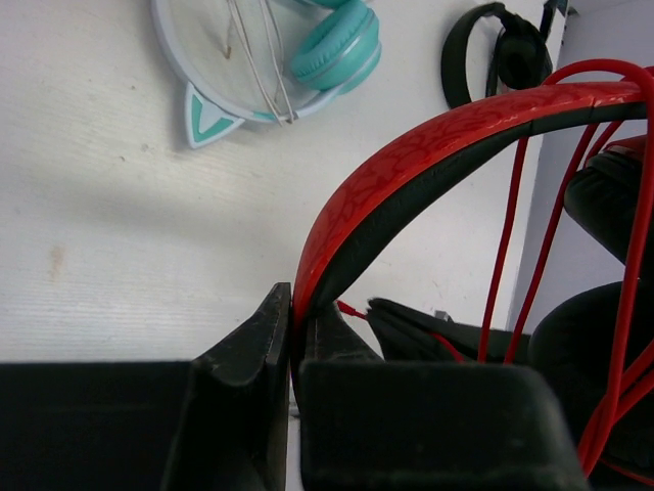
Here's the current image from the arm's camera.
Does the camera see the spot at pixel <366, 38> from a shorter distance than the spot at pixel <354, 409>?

Nope

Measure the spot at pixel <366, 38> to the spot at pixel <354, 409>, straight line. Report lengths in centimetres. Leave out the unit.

37.3

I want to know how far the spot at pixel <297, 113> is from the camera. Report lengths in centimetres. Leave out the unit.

35.6

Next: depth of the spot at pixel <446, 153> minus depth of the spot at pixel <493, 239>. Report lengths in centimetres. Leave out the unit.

-55.9

